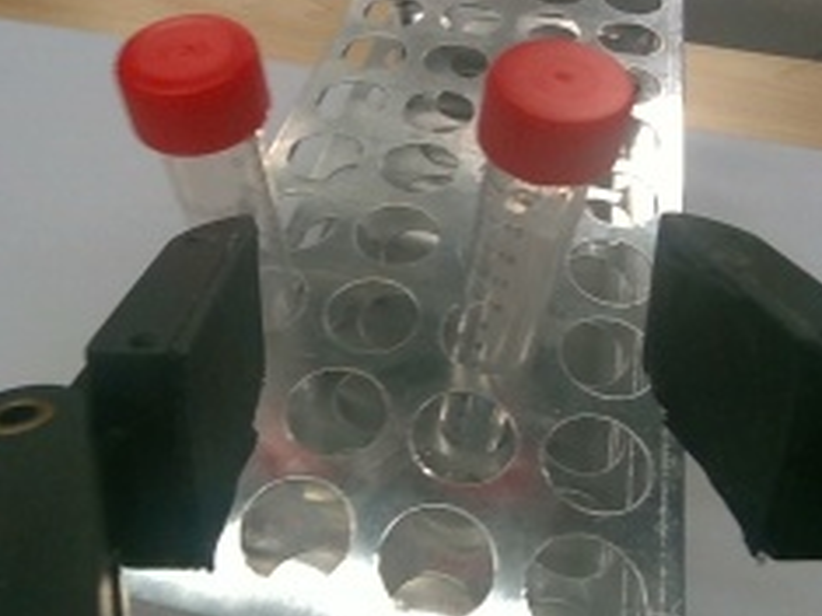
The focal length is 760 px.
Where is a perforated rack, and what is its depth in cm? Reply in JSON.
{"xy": [449, 547], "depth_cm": 12.4}
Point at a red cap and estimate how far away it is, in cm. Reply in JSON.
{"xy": [194, 85], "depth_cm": 10.4}
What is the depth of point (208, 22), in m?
0.112
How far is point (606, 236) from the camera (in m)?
0.170
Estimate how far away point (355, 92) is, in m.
0.208
